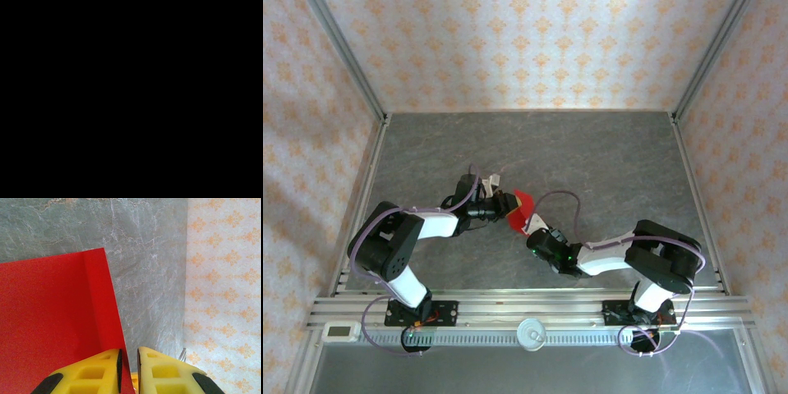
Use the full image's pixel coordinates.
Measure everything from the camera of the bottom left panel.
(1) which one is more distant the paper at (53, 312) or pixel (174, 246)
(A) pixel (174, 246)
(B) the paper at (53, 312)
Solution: (A) pixel (174, 246)
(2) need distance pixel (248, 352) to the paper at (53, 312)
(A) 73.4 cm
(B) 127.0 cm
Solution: (A) 73.4 cm
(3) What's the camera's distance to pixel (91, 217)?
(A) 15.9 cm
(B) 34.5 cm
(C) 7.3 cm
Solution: (A) 15.9 cm
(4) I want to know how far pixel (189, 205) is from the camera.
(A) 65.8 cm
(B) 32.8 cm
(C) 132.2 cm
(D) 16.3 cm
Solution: (A) 65.8 cm
